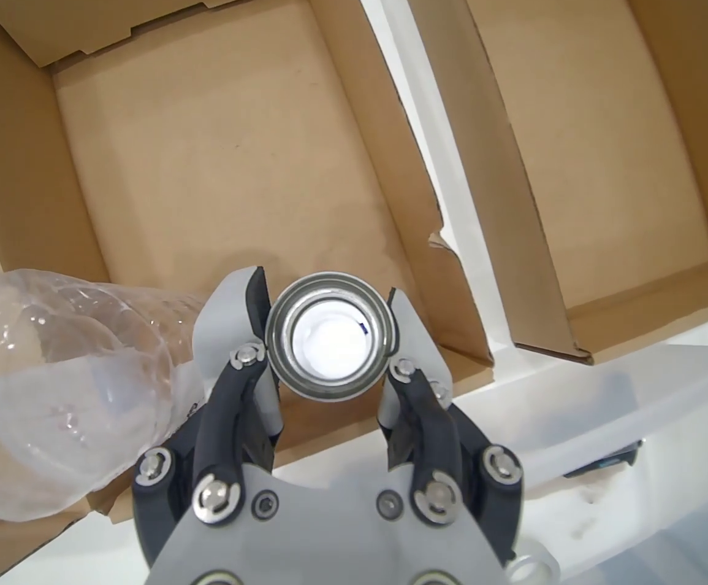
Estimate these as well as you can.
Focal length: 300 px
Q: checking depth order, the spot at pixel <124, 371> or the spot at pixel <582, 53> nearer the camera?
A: the spot at pixel <124, 371>
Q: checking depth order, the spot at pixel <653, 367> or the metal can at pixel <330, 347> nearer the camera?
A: the metal can at pixel <330, 347>
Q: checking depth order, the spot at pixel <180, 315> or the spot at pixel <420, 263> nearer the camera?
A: the spot at pixel <180, 315>
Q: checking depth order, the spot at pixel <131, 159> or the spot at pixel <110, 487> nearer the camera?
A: the spot at pixel <110, 487>
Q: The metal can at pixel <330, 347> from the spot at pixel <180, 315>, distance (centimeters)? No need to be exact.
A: 6cm
